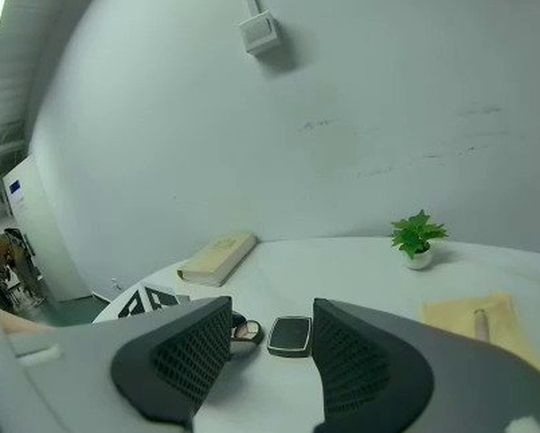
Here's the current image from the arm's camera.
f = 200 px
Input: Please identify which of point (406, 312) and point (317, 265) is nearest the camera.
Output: point (406, 312)
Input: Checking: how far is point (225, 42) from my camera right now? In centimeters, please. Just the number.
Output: 45.2
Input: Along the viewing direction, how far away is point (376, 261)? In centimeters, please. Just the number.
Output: 41.4
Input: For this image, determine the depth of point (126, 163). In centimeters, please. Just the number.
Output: 80.3
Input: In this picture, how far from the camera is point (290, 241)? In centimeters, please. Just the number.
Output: 62.6
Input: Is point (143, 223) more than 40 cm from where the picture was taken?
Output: Yes
